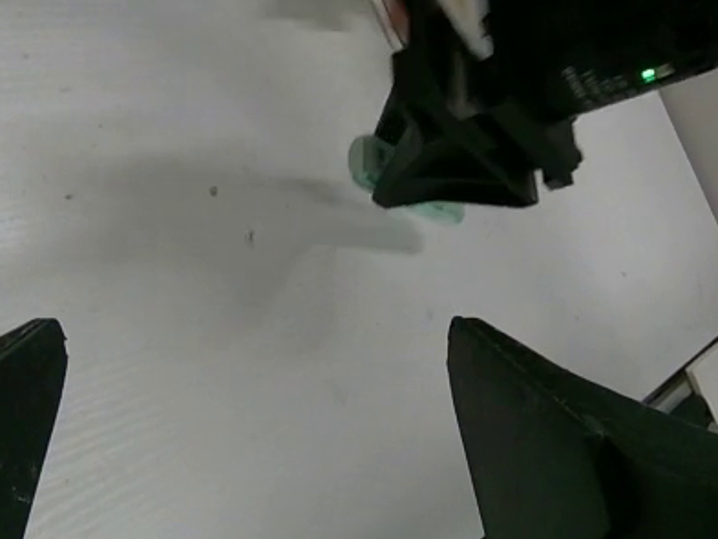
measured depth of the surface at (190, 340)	29.2 centimeters
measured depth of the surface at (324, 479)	31.8 centimeters
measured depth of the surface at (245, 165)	34.2 centimeters
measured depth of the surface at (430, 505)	35.8 centimeters
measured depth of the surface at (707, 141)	72.5 centimeters
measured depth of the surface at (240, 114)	34.9 centimeters
